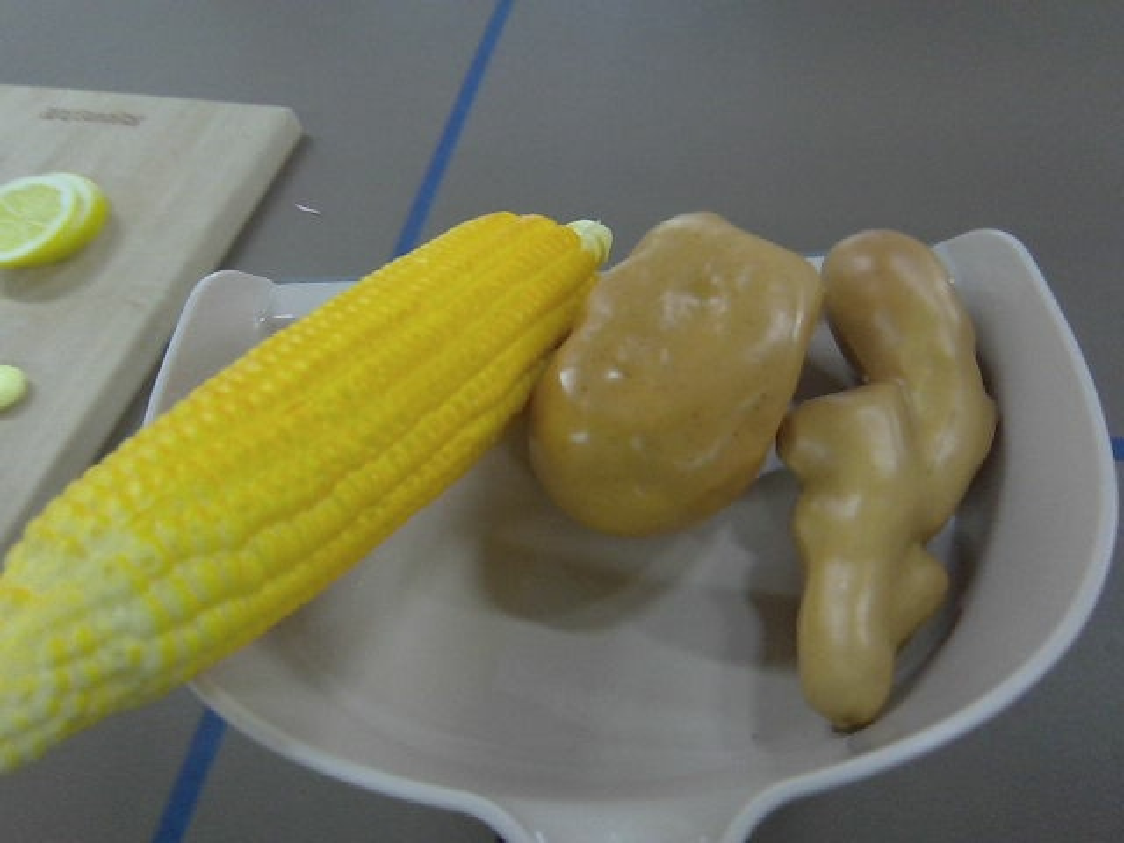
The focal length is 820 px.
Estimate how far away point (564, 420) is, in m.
0.183
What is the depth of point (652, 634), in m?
0.207
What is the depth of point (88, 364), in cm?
36.2
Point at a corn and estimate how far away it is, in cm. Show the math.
Position in the image: (239, 501)
Opposite edges: (215, 377), (352, 564)
Size in the image = sqrt((352 - 215)^2 + (564 - 377)^2) = 232 px
True size ≈ 4.7 cm
Depth = focal length * true size / size in the image = 820 * 4.7 / 232 = 16.6 cm
